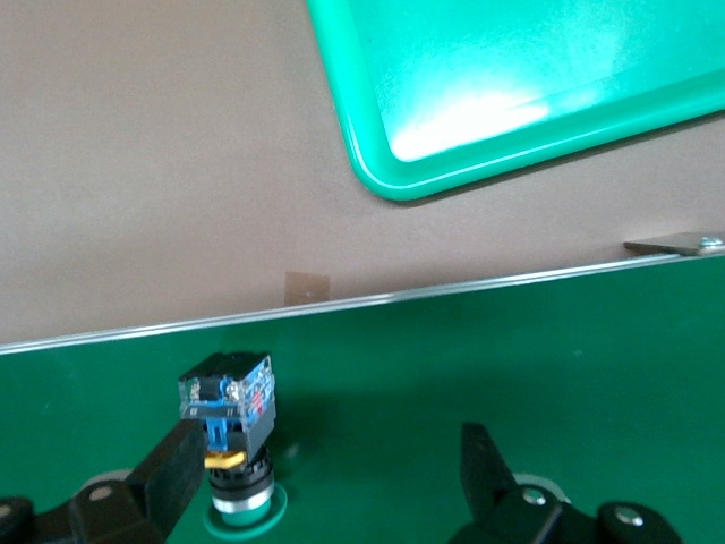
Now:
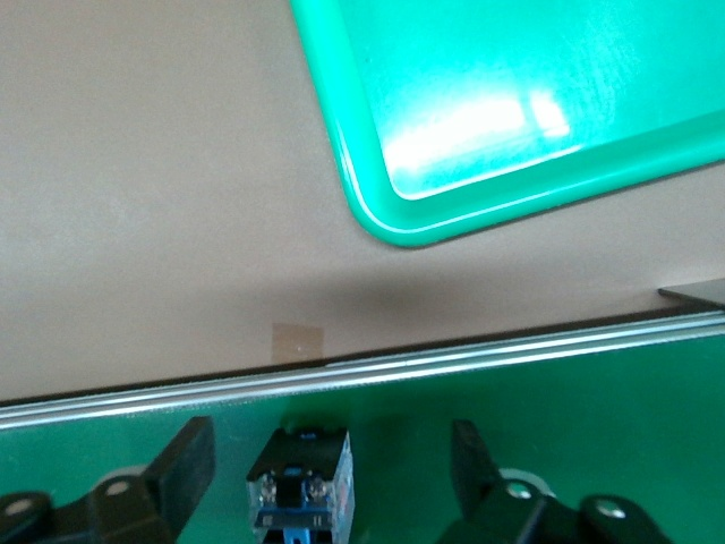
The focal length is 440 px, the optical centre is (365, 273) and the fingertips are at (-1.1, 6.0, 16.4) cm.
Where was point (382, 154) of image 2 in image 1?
[382, 122]
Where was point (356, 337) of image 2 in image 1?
[358, 284]
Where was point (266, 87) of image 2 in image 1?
[283, 65]
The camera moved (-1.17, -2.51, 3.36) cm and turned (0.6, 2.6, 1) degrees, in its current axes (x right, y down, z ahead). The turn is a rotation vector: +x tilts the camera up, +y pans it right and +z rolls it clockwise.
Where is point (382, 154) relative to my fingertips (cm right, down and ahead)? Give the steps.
Match in image 1: (382, 122)
Lens distortion: small
Without the rotation = (382, 122) rotated by (-0.6, -2.6, -1) degrees = (359, 127)
Shift in y = 127 − 154 = -27 px
Pixels from centre = 127 − 273 = -146 px
Depth = (focal length × move down − pixels from centre × move ahead) ÷ shift = (440 × (-2.51) − (-146) × 3.36) ÷ (-27) = (-1104.4 − (-490.56)) ÷ (-27) = -613.84 ÷ (-27) = 22.7 cm
Right of the camera = (x − centre x) × depth ÷ focal length = (382 − 365) × 22.7 ÷ 440 = 0.9 cm
Down from the camera = (y − centre y) × depth ÷ focal length = (154 − 273) × 22.7 ÷ 440 = -6.1 cm
From the fingertips = (right, down, depth) − fingertips = (0.9, -6.1, 22.7) − (-1.1, 6.0, 16.4) = (2.0, -12.1, 6.3) cm
Would the fingertips close on that exact spot? no
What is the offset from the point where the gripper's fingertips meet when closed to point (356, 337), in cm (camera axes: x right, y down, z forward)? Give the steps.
Match in image 1: (358, 284)
Lens distortion: small
Without the rotation = (358, 284) rotated by (-0.6, -2.6, -1) degrees = (338, 289)
Shift in y = 289 − 337 = -48 px
Pixels from centre = 289 − 273 = 16 px
Depth = (focal length × move down − pixels from centre × move ahead) ÷ shift = (440 × (-2.51) − 16 × 3.36) ÷ (-48) = (-1104.4 − 53.76) ÷ (-48) = -1158.16 ÷ (-48) = 24.1 cm
Right of the camera = (x − centre x) × depth ÷ focal length = (356 − 365) × 24.1 ÷ 440 = -0.5 cm
Down from the camera = (y − centre y) × depth ÷ focal length = (337 − 273) × 24.1 ÷ 440 = 3.5 cm
From the fingertips = (right, down, depth) − fingertips = (-0.5, 3.5, 24.1) − (-1.1, 6.0, 16.4) = (0.6, -2.5, 7.7) cm
Would the fingertips close on that exact spot? no
